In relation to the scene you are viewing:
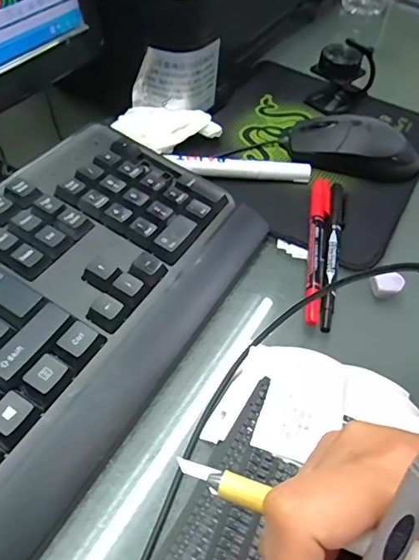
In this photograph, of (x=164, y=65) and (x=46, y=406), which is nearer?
(x=46, y=406)

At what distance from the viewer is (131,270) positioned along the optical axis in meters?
0.281

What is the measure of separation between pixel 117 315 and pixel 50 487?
90 millimetres

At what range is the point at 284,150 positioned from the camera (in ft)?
1.373

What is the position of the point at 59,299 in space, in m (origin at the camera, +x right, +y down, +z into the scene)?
(-0.086, 0.011, 0.267)

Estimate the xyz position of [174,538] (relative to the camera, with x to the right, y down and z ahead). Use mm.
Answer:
(-15, 112, 203)

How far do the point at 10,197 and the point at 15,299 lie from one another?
0.256 feet

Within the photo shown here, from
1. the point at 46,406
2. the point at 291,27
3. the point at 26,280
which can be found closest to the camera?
the point at 46,406

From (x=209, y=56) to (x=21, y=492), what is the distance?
343 mm

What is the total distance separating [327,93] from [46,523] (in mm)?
459

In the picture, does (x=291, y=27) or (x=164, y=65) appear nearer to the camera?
(x=164, y=65)

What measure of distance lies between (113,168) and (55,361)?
15.0 cm

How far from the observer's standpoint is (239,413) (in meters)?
0.239

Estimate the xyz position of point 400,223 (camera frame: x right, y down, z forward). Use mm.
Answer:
(156, -46, 378)

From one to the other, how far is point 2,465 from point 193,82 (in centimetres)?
31.6

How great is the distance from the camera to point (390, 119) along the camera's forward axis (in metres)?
0.473

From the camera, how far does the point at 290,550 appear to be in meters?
0.137

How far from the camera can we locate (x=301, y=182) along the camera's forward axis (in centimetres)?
39.1

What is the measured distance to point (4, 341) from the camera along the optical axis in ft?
0.791

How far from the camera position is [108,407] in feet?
0.801

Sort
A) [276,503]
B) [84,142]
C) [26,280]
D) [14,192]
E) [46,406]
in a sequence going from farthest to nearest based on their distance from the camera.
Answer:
[84,142] → [14,192] → [26,280] → [46,406] → [276,503]

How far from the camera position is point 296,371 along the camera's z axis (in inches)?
9.73
